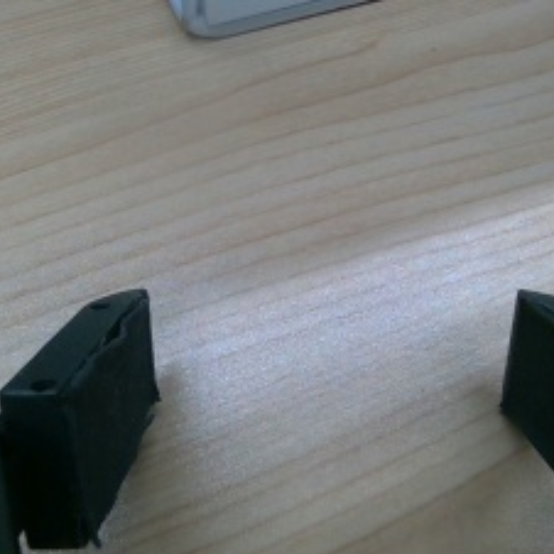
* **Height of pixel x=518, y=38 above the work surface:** 0.0 centimeters
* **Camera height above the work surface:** 10.3 centimeters
